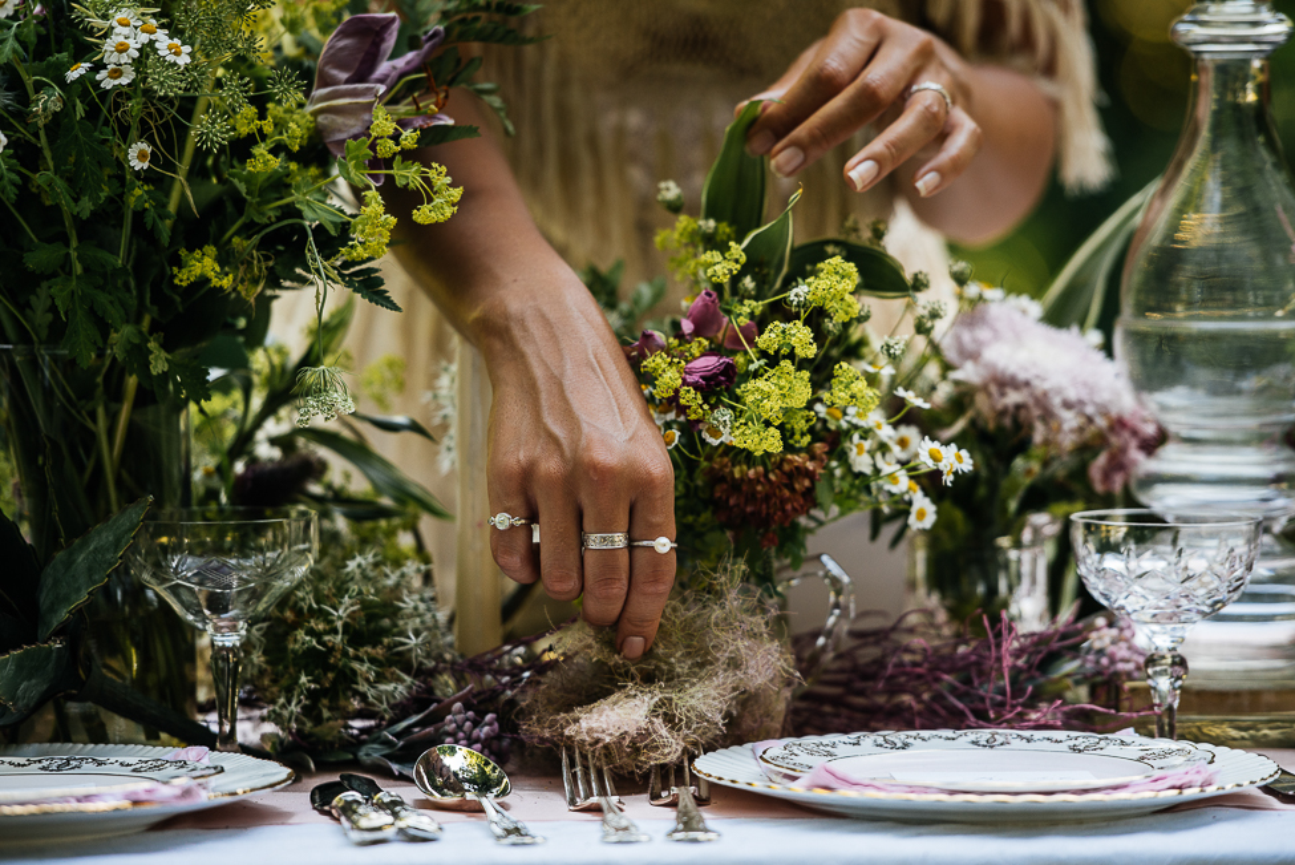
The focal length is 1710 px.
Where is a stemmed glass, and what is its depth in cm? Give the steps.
Position in the image: (226, 577)
Edge pixels: (218, 750), (231, 508)
Size in the image = sqrt((231 - 218)^2 + (750 - 508)^2) = 242 px
True size: about 11.7 cm
Distance = focal length * true size / size in the image = 1710 * 11.7 / 242 = 82.7 cm
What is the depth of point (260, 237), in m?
0.84
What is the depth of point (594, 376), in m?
0.82
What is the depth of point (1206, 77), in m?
0.96
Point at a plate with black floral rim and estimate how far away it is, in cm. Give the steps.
Position in the image: (984, 758)
Edge pixels: (757, 758), (1211, 758)
Size in the image = 1211 - 757 = 454 px
True size: about 20.7 cm
Distance = focal length * true size / size in the image = 1710 * 20.7 / 454 = 78.0 cm
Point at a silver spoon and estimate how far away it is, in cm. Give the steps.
Position in the image: (470, 784)
Edge pixels: (425, 752), (542, 841)
Size in the image = sqrt((542 - 425)^2 + (841 - 752)^2) = 147 px
True size: about 6.7 cm
Distance = focal length * true size / size in the image = 1710 * 6.7 / 147 = 77.9 cm
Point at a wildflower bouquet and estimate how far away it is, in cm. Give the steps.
Position in the image: (778, 375)
Edge pixels: (731, 128), (798, 562)
Size in the image = sqrt((798 - 731)^2 + (562 - 128)^2) = 439 px
True size: about 22.4 cm
Distance = focal length * true size / size in the image = 1710 * 22.4 / 439 = 87.3 cm
